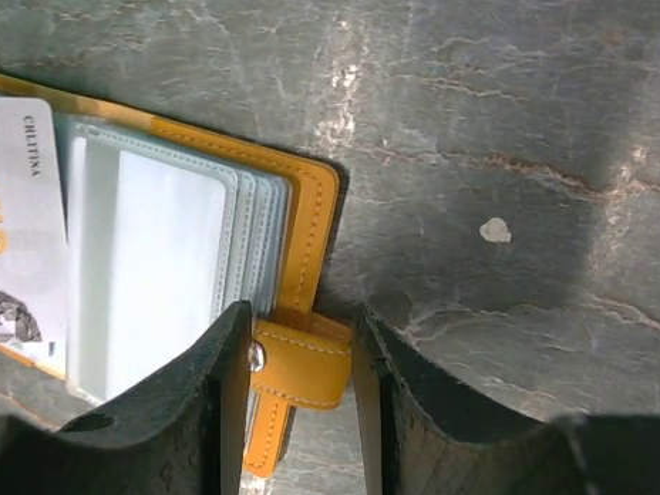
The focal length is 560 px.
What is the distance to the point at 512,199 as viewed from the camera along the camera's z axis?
133mm

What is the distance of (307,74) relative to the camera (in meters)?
0.142

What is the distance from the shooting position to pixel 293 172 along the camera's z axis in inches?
5.77

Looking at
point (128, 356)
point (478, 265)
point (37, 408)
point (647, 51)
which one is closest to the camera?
point (647, 51)

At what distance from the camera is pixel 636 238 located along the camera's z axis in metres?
0.126

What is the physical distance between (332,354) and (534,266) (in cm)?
5.6

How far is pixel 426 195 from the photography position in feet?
0.460

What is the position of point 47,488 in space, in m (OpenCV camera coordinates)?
(-0.020, 0.017, 0.039)

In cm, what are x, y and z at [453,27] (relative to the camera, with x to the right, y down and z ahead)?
(2.8, -5.0, 12.7)

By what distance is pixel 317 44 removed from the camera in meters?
0.139

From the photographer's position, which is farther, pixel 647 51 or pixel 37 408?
pixel 37 408

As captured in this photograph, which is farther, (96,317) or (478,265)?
(96,317)

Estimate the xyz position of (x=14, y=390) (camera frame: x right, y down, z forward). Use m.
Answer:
(-0.128, 0.058, 0.219)

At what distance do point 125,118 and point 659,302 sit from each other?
0.147 m

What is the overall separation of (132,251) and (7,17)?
8.6 cm

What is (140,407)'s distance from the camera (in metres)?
0.081

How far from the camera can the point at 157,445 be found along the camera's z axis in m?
0.060

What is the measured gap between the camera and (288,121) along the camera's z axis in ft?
0.483

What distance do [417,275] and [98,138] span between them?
97 millimetres

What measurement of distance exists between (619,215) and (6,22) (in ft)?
0.604

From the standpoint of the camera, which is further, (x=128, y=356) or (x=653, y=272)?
(x=128, y=356)

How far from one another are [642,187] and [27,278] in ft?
0.573

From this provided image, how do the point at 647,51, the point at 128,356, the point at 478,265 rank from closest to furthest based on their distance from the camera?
the point at 647,51 → the point at 478,265 → the point at 128,356
